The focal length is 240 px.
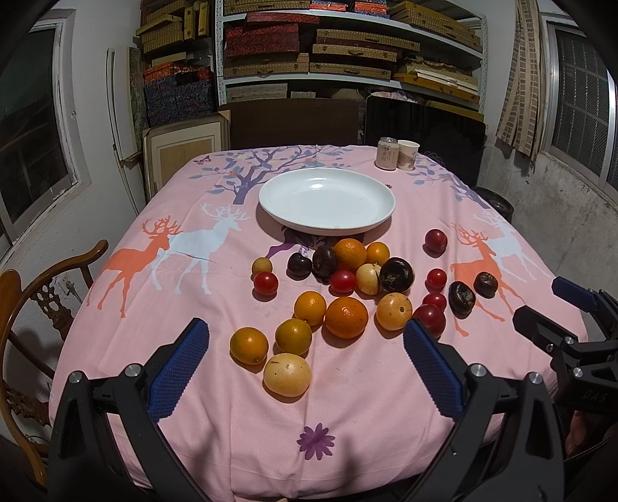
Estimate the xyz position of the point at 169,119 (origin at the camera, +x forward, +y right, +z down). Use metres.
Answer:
(1.296, -0.975, -0.968)

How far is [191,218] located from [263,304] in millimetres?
244

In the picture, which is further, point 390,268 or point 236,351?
point 390,268

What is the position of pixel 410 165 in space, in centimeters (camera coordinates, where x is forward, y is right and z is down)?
(64.4, 32.2, -27.5)

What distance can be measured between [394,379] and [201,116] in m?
1.66

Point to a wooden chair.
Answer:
(35, 294)

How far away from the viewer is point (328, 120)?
1.34 metres

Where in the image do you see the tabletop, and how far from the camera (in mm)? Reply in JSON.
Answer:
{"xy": [348, 433], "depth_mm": 159}

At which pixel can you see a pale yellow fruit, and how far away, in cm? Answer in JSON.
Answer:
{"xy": [287, 373], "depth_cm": 18.4}

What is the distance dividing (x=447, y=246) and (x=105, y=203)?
5.337 feet

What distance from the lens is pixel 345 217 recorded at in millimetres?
422

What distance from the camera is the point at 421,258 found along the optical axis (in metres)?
0.34

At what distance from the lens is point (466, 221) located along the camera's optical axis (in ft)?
1.43

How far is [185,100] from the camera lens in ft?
4.05

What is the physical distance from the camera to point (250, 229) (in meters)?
0.40

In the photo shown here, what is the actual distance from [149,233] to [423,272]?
46.9 cm

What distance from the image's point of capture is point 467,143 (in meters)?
1.33

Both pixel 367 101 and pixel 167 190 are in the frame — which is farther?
pixel 367 101

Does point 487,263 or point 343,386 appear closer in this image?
point 343,386

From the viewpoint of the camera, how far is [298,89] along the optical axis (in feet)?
4.20
